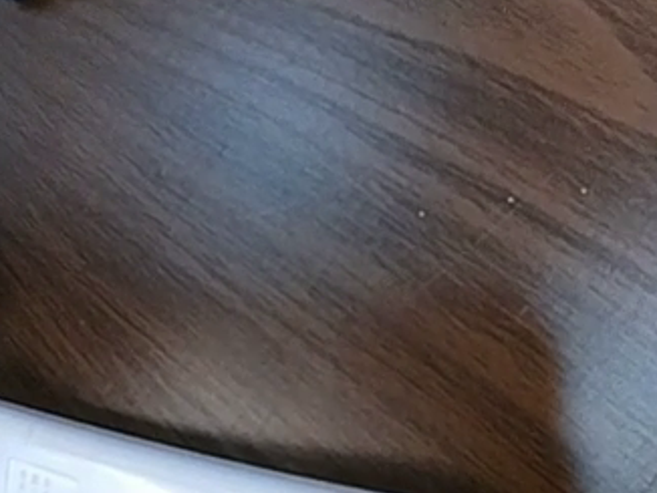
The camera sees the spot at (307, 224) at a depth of 4.9 inches.
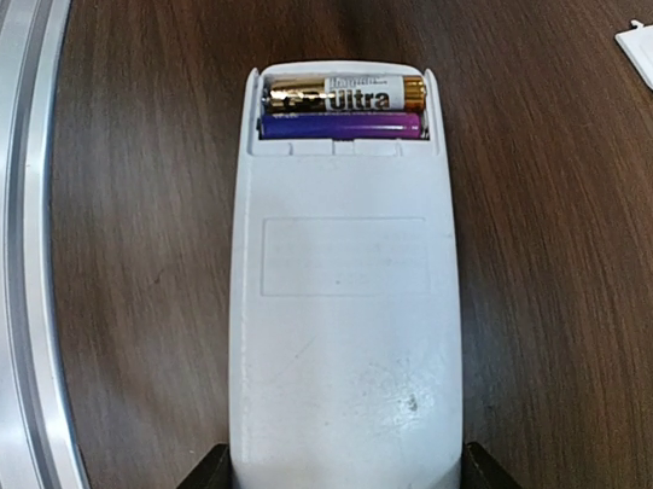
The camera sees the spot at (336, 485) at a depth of 3.1 inches.
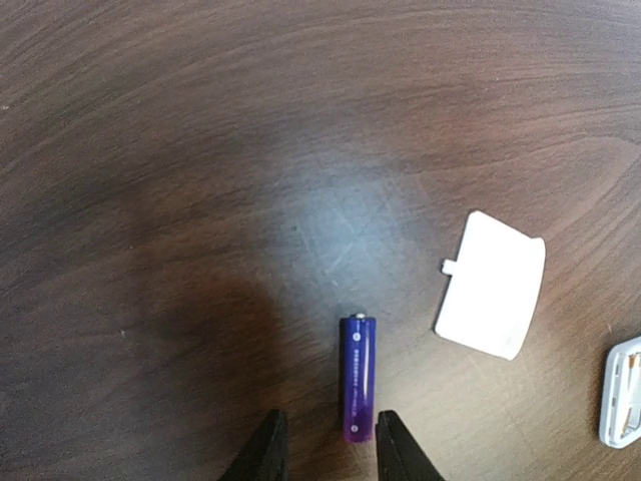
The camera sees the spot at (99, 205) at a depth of 4.2 inches.
